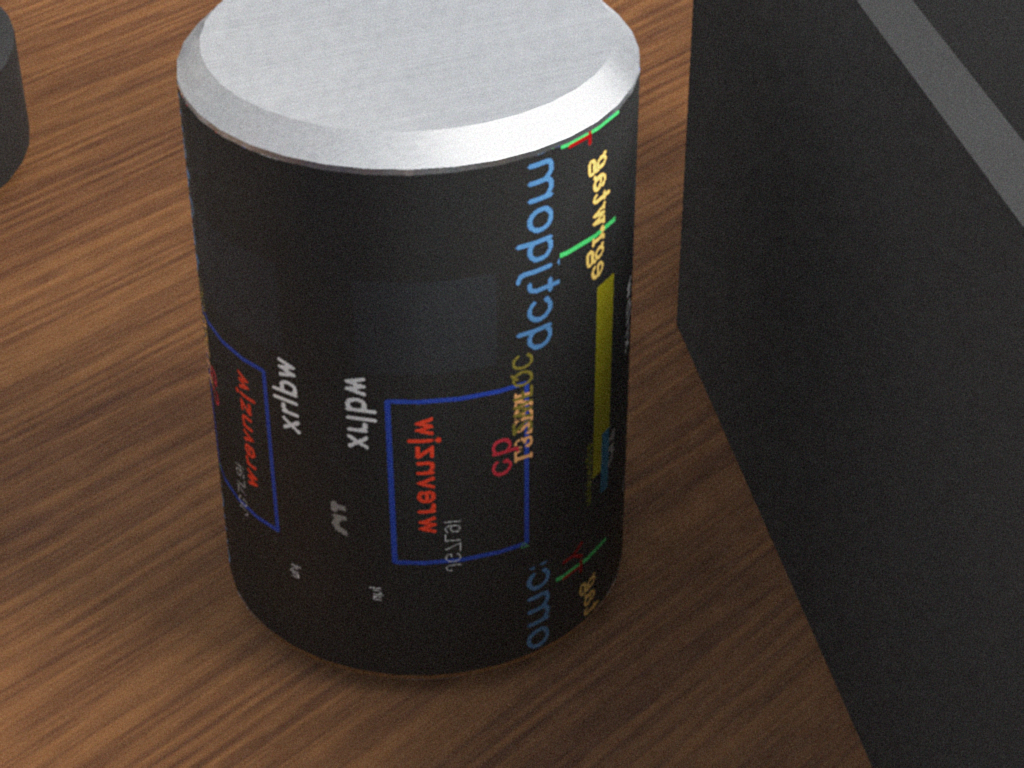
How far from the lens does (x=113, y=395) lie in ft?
1.432

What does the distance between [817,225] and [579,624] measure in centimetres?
8.4

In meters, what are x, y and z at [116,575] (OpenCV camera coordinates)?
(-0.075, 0.036, 0.390)

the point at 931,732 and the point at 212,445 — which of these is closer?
the point at 931,732

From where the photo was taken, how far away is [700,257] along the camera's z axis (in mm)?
429

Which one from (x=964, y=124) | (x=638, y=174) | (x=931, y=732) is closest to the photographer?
(x=964, y=124)

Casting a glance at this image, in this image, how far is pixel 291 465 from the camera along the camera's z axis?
1.118 feet

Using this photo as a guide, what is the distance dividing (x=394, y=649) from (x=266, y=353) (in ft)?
0.199

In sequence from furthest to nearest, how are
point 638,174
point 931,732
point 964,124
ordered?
point 638,174
point 931,732
point 964,124

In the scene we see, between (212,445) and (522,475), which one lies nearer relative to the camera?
(522,475)

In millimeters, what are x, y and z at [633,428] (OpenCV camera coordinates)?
(25, 9, 426)

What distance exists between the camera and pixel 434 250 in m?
0.310

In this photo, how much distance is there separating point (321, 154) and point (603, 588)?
0.110 meters

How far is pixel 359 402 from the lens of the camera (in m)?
0.327

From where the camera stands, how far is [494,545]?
34.6 cm

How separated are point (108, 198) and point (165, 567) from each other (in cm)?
14.1

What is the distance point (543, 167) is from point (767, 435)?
0.103 meters

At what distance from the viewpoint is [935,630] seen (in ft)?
1.015

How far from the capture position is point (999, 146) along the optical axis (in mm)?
277

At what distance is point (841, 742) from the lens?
1.161 feet

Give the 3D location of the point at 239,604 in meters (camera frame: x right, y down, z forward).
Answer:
(-0.050, 0.041, 0.383)

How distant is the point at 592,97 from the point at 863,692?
0.367 feet

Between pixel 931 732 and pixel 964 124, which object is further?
pixel 931 732
